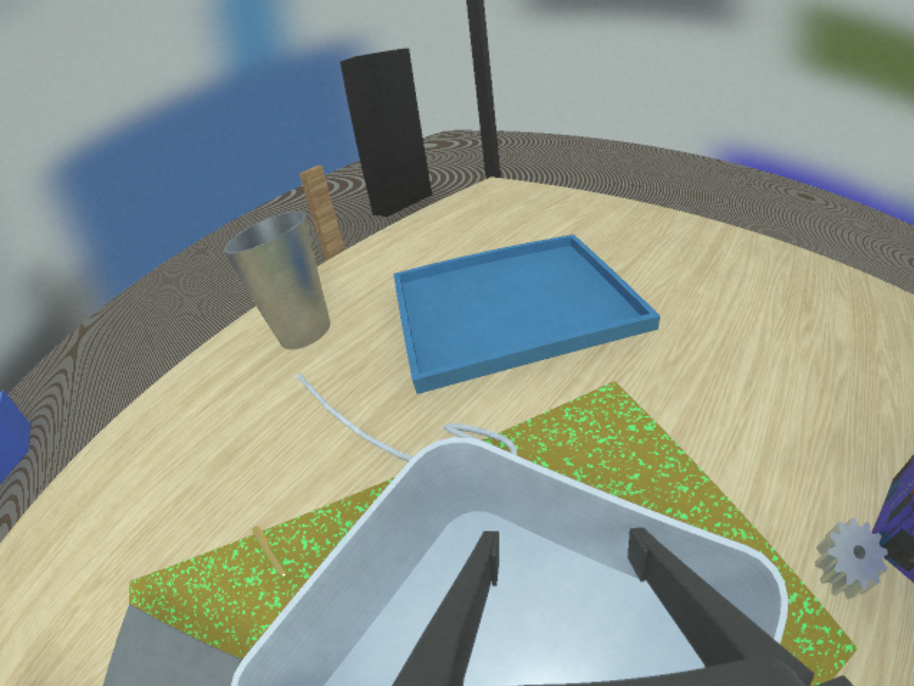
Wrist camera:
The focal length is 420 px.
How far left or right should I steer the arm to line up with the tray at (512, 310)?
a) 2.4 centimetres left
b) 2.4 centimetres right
a)

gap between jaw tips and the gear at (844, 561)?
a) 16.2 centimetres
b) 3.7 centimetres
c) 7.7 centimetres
a)

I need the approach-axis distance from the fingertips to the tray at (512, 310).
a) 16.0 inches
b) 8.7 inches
b)

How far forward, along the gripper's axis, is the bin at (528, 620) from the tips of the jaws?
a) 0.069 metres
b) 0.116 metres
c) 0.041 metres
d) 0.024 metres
d)

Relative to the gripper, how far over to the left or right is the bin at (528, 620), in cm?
1.3 centimetres left.

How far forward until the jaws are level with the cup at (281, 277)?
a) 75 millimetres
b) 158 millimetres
b)

